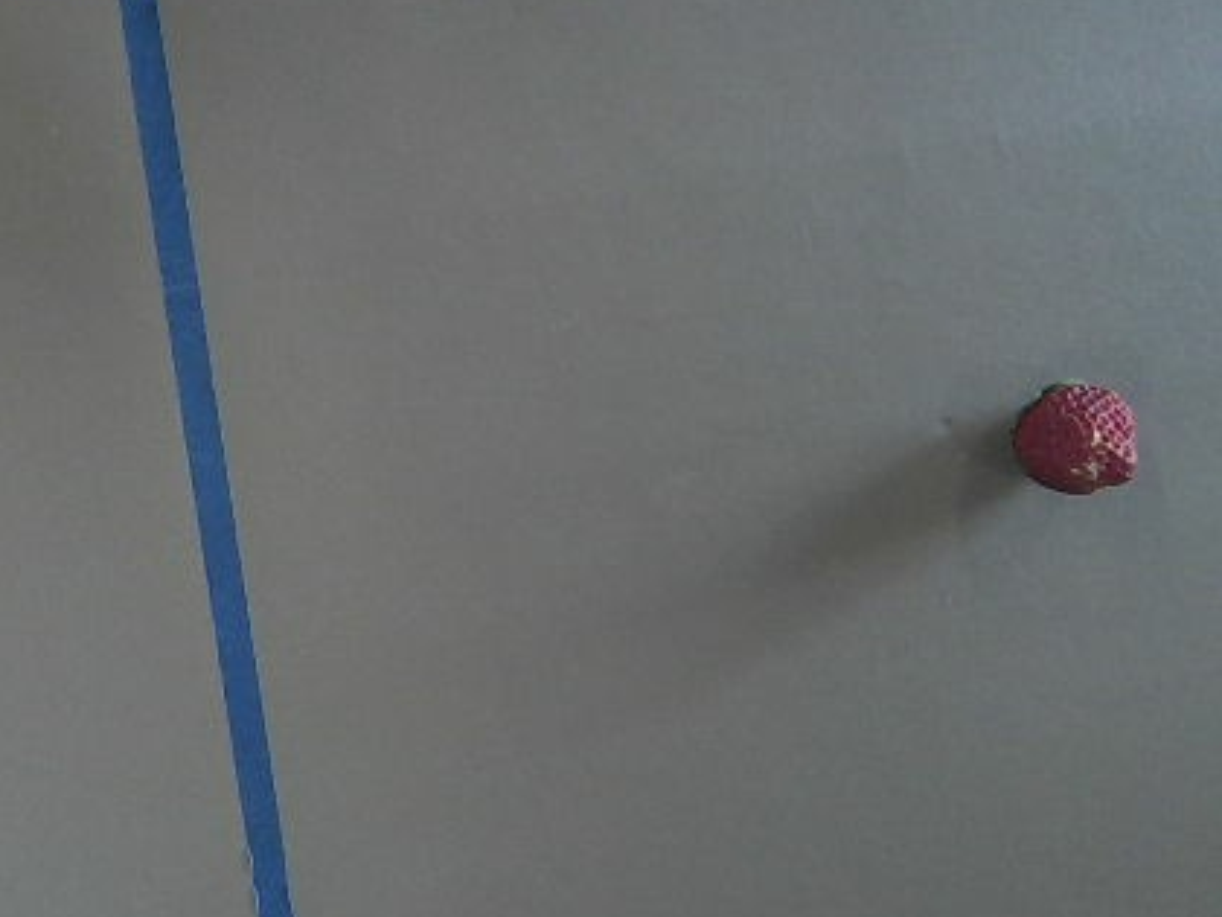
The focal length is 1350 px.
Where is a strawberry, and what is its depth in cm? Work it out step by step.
Pixel: (1077, 432)
Opposite edges: (1075, 382), (1075, 493)
Size in the image = 493 - 382 = 111 px
Actual size ≈ 3.0 cm
Depth = focal length × actual size / size in the image = 1350 × 3.0 / 111 = 36.5 cm
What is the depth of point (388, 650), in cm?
37.5
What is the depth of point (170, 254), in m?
0.362
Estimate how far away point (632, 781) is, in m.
0.383
